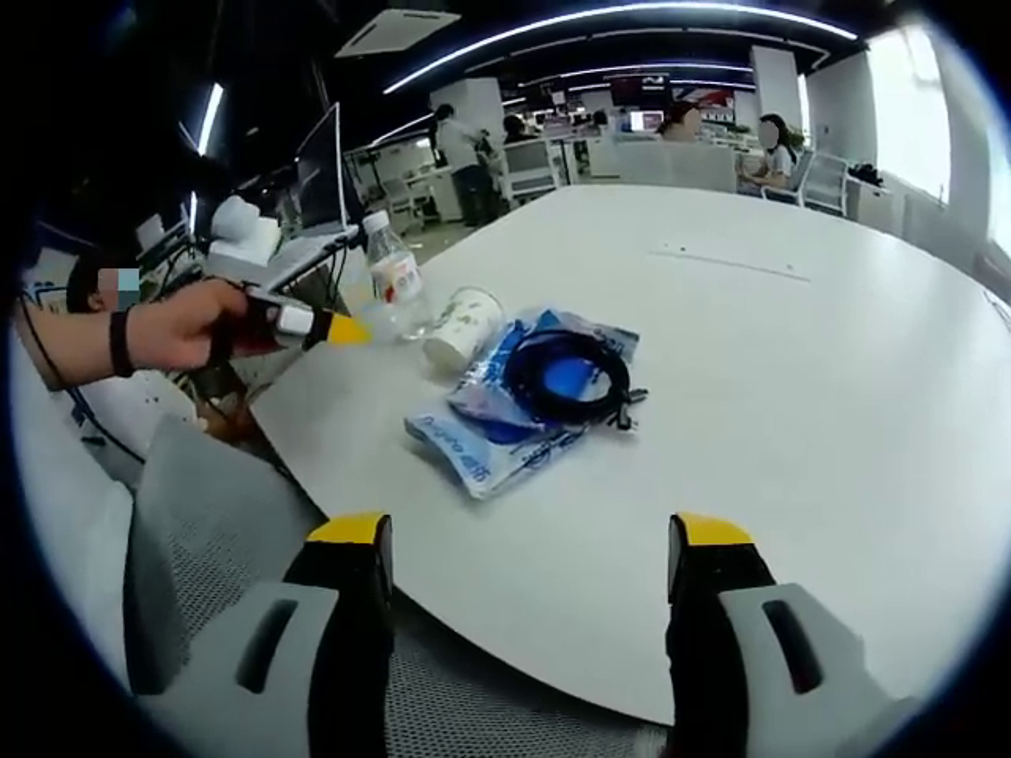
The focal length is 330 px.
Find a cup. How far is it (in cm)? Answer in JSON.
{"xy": [463, 329], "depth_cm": 33.9}
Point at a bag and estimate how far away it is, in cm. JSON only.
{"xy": [485, 401], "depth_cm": 27.1}
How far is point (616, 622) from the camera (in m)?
0.15
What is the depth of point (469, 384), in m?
0.32
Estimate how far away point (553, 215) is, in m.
0.79
